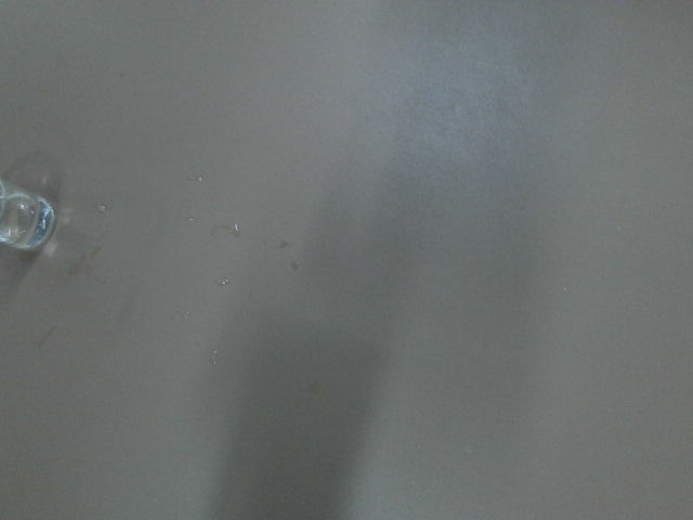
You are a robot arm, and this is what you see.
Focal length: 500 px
More than 0.25 m between the camera and point (368, 330)?
Answer:
Yep.
Is point (630, 503) in excess of 0.6 m from the lens?
Answer:
Nope.
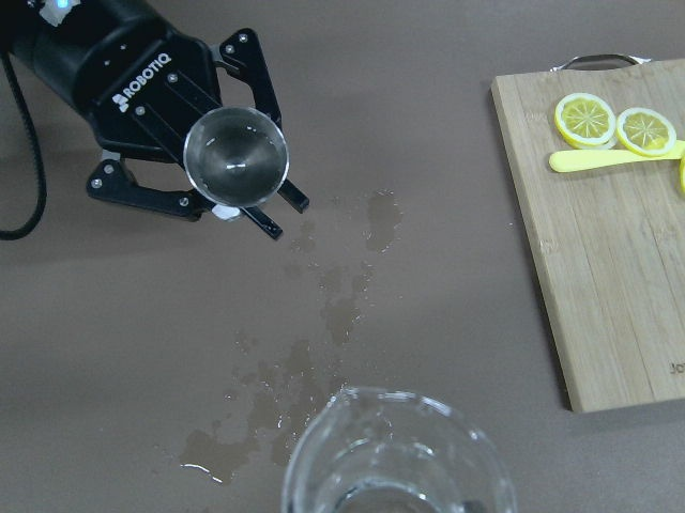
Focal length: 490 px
More than 1.2 m between the camera and point (301, 154)?
Answer:
Nope.
Is point (200, 453) in excess of 0.2 m from the lens?
Answer:
Yep.
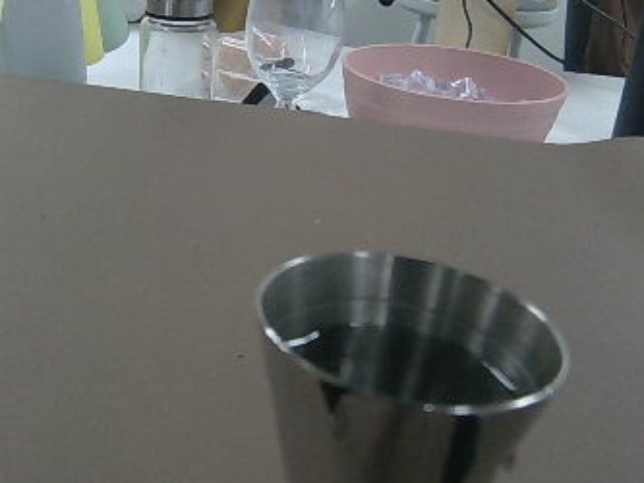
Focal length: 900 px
More than 0.6 m between the camera and point (147, 228)?
Answer:
Nope.
Is point (236, 199) in excess of 0.7 m from the lens?
Answer:
Nope.
